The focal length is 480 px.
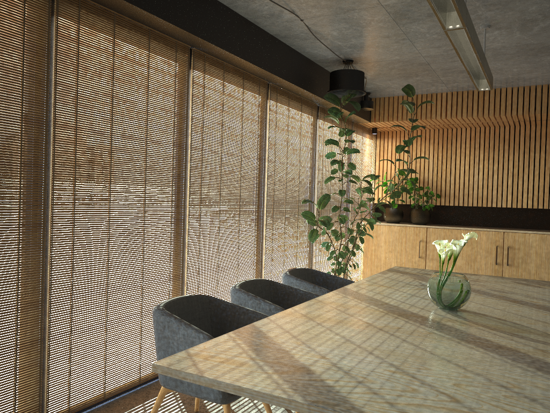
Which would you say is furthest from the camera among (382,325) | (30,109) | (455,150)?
(455,150)

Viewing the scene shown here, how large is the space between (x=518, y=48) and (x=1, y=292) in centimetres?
572

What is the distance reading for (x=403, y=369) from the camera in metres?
2.09

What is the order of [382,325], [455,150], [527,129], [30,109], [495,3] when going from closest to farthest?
[382,325] → [30,109] → [495,3] → [527,129] → [455,150]

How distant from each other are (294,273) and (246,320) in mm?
1496

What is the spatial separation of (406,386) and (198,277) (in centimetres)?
311

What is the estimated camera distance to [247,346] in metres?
2.35

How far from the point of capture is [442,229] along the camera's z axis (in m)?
8.34

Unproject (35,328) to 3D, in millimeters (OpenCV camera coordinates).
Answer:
(-1615, 825, 3215)

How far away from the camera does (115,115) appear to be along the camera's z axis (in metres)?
3.75

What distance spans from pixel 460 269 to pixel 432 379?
672cm

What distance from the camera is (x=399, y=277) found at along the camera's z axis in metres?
4.69

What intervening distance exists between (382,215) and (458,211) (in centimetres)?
145

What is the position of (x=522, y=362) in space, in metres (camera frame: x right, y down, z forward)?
(1.16, 0.73, 2.24)

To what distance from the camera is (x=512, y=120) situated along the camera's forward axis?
7937 millimetres

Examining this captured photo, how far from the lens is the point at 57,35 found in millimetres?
3280

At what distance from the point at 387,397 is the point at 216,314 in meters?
1.93

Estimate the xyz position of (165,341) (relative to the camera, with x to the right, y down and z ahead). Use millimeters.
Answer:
(-696, 860, 3033)

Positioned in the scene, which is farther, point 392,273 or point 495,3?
point 392,273

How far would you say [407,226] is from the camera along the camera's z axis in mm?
8642

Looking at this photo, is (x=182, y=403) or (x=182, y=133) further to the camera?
(x=182, y=133)

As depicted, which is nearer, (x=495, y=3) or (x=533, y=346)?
(x=533, y=346)

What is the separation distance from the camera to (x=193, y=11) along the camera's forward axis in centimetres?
415
